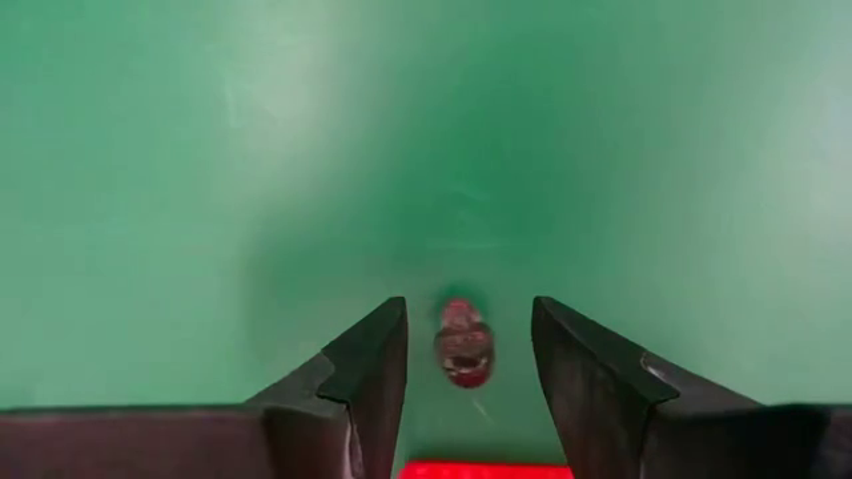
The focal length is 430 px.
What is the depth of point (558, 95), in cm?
11.1
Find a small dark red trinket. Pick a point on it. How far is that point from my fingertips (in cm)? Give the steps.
Where the fingertips would meet: at (470, 317), depth ≈ 11.0 cm
Small dark red trinket: at (465, 342), depth ≈ 11.4 cm
Ahead = object depth - fingertip depth = 11.4 - 11.0 = 0.4 cm
Right of the fingertips ≈ -0.1 cm
Down from the fingertips ≈ 0.7 cm
Distance = sqrt(ahead^2 + right^2 + down^2) = sqrt(0.4^2 + (-0.1)^2 + 0.7^2) = 0.8 cm
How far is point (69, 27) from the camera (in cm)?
9.1
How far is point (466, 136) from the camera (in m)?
0.110
